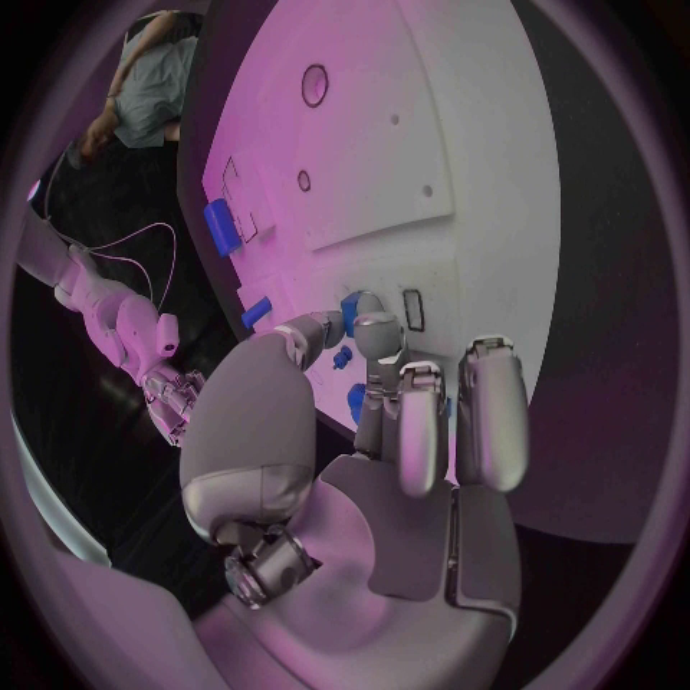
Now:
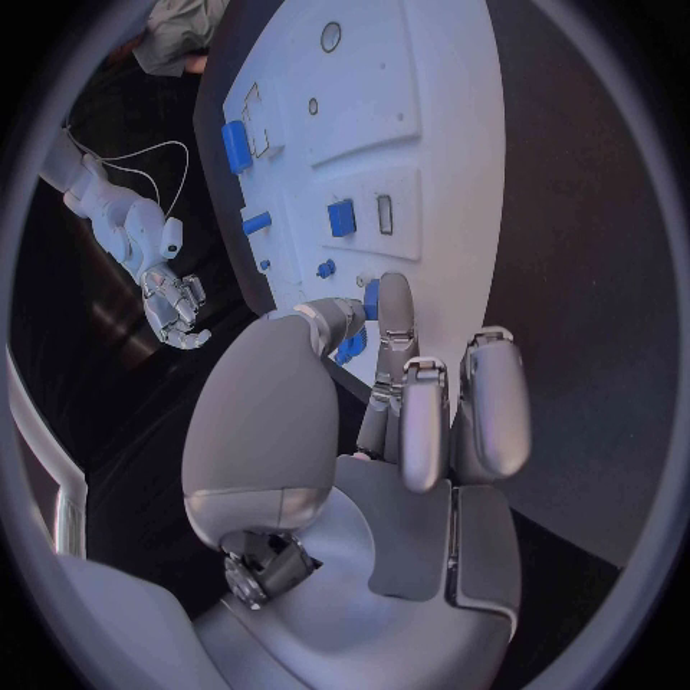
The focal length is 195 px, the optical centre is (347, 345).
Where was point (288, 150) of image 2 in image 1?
[280, 232]
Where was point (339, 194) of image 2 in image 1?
[352, 285]
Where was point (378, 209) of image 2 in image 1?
[404, 303]
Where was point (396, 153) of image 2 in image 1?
[422, 236]
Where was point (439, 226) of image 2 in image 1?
[480, 320]
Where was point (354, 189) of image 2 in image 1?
[370, 280]
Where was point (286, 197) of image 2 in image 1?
[286, 283]
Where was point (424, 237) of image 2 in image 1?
[462, 333]
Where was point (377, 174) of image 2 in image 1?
[400, 264]
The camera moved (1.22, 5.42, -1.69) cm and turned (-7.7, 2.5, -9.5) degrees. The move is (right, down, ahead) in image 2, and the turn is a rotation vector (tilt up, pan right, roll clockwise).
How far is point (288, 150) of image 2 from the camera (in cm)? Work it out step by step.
Same point in image 1: (280, 232)
Lens distortion: too large to triangulate
Depth ≈ 17.0 cm
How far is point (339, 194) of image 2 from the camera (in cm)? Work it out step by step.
Same point in image 1: (352, 285)
Lens distortion: too large to triangulate
Depth ≈ 15.6 cm
